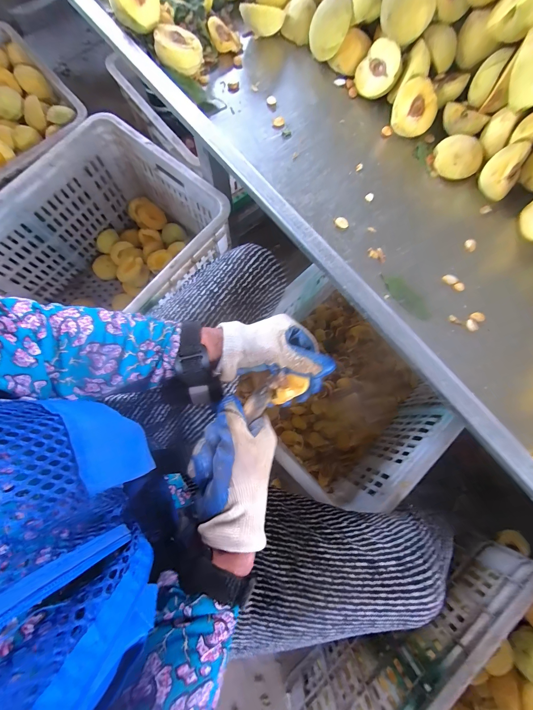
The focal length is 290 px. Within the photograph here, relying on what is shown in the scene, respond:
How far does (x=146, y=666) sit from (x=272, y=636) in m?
0.15

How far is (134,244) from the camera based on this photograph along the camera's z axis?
78.4cm

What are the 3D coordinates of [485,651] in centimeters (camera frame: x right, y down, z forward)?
(29.2, 39.6, 39.0)

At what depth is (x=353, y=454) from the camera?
0.63m

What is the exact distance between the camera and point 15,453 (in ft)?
0.60

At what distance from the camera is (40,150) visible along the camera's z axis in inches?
21.93

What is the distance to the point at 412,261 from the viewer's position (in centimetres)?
38.6

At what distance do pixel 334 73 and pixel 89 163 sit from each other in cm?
51.4

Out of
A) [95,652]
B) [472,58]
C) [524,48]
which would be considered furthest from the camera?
[472,58]

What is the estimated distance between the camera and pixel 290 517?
0.36 m

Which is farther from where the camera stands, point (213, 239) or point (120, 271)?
point (120, 271)

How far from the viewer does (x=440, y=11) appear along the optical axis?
0.39m

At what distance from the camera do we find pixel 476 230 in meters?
0.41

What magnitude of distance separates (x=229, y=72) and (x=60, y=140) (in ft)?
1.19

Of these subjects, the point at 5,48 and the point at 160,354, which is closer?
the point at 160,354

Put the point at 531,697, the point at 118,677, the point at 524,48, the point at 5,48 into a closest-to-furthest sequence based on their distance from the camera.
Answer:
the point at 118,677
the point at 524,48
the point at 531,697
the point at 5,48

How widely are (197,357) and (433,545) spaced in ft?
1.22

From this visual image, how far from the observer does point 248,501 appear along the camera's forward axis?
0.25 m

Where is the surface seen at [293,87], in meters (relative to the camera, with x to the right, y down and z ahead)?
(0.042, -0.413, 0.450)

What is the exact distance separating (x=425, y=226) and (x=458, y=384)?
23.5cm

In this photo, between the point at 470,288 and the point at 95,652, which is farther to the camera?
the point at 470,288

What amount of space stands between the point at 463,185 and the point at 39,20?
125.7 centimetres

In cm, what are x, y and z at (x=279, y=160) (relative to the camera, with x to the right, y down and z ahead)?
(1.9, -27.6, 41.6)
